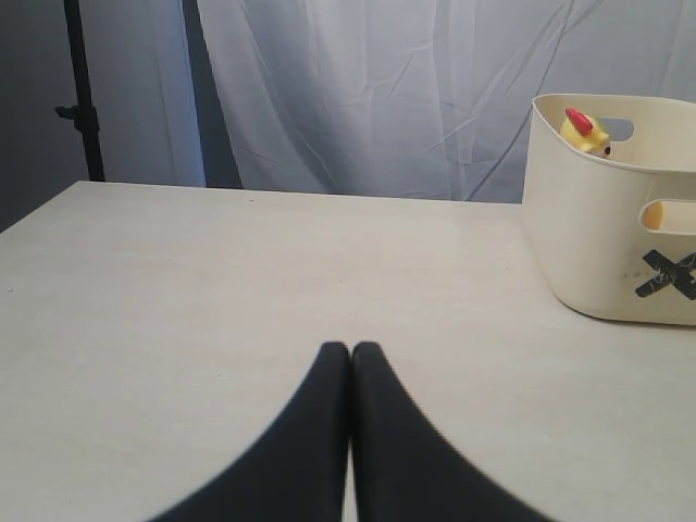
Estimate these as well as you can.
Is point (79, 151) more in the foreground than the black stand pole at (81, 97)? No.
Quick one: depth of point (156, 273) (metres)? 0.523 metres.
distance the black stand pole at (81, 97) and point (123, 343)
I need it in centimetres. 50.2 centimetres.
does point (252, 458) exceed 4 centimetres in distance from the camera Yes.
